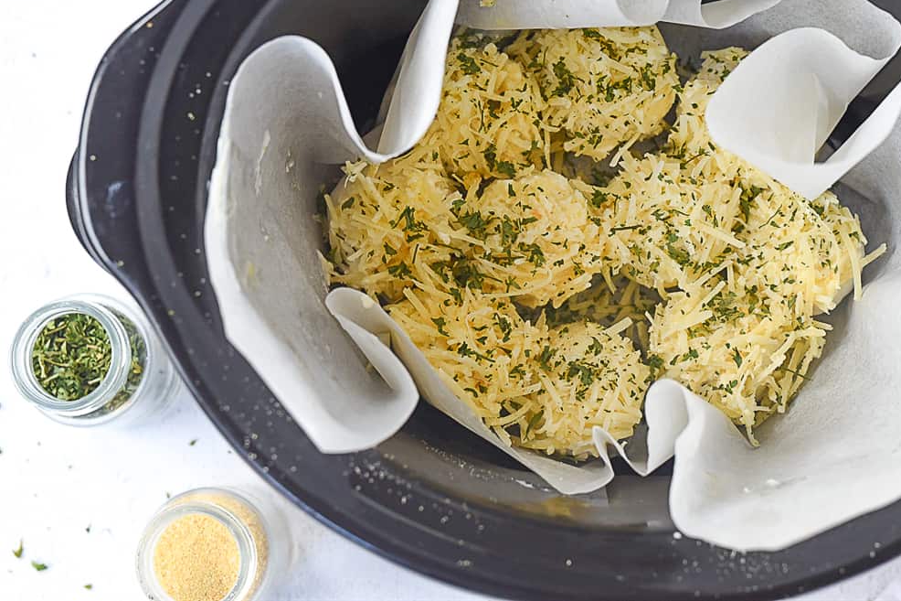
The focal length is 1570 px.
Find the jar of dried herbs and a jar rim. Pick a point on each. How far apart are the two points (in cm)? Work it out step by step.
Jar of dried herbs: pixel (90, 362), depth ≈ 58.7 cm
Jar rim: pixel (111, 370), depth ≈ 57.4 cm
Offset across the image ≈ 1.2 cm
Depth offset = 58.7 − 57.4 = 1.3 cm
Distance = √(offset across the image² + depth offset²) = √(1.2² + 1.3²) = 1.8 cm
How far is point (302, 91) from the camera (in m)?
0.487
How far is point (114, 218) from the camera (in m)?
0.469
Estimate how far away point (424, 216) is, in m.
0.521
